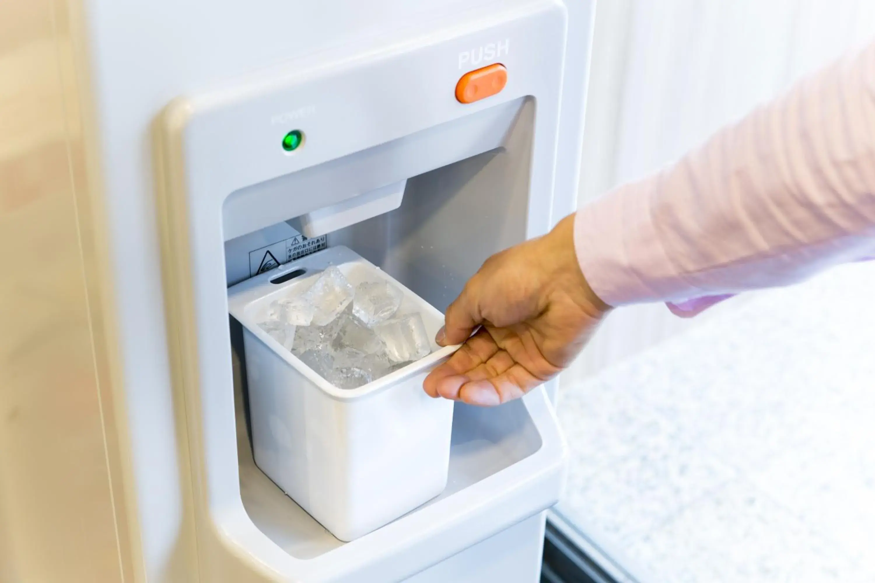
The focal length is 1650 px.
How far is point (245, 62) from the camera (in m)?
1.120
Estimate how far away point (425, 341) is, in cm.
134.8
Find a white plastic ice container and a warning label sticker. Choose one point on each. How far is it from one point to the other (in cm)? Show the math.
White plastic ice container: at (341, 425), depth ≈ 125.1 cm
Warning label sticker: at (283, 253), depth ≈ 138.9 cm
Gap in the image plane ≈ 14.5 cm
Depth gap = 138.9 − 125.1 = 13.8 cm
Straight-line distance = √(gap in the image plane² + depth gap²) = √(14.5² + 13.8²) = 20.0 cm
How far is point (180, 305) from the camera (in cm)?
116.2
